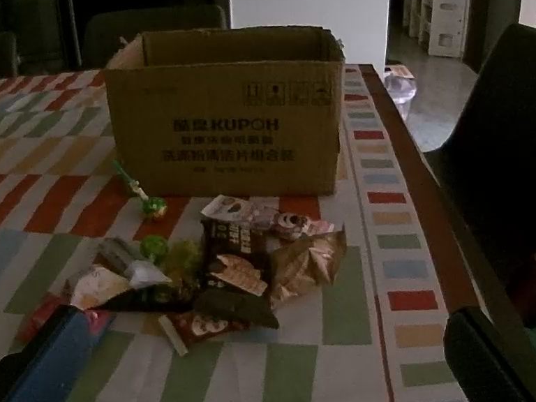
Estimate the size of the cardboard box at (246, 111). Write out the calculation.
True size ≈ 22.4 cm
Edge pixels: (111, 115), (340, 109)
Size in pixels = √((340 - 111)² + (115 - 109)²) = 229 px
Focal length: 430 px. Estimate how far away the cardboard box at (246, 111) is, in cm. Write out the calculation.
Distance from the camera = focal length × true size / size in pixels = 430 × 22.4 / 229 = 42.1 cm
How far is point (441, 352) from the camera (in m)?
0.285
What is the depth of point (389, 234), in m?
0.405
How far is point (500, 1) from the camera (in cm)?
278.2
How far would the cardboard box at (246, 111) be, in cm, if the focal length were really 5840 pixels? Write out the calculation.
Distance from the camera = focal length × true size / size in pixels = 5840 × 22.4 / 229 = 571.2 cm
